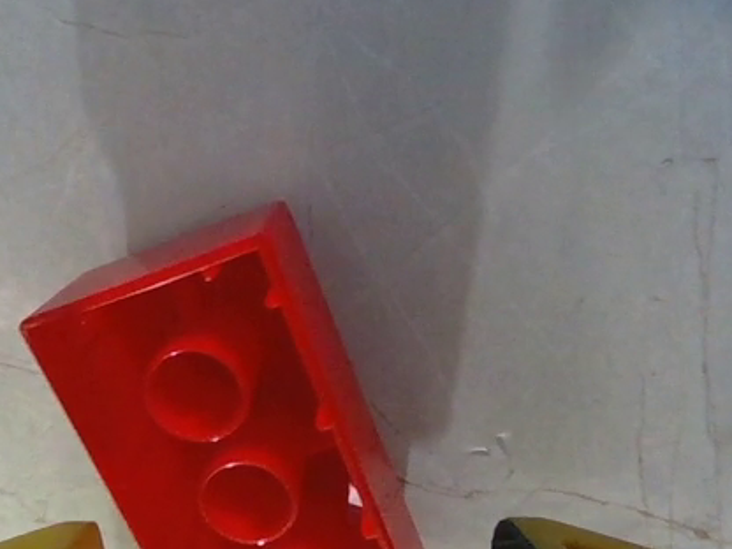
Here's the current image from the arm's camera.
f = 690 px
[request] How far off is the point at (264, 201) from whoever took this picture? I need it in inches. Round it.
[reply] 4 in
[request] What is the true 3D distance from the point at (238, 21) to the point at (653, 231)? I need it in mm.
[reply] 61 mm
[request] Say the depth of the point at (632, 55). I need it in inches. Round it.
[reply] 4 in
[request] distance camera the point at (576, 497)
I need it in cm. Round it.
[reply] 11 cm
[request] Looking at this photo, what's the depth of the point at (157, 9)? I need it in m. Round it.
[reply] 0.09 m
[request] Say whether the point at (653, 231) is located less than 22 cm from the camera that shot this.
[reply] yes
